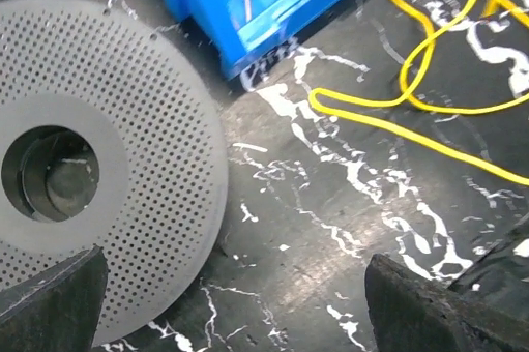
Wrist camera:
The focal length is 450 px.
**Which vertical edge of the frame is not the closest one to the grey spool, right or left?**
Right.

**If a grasp were aimed at the exact centre of this view, on which side of the gripper would the grey spool be, right or left?**
Left.

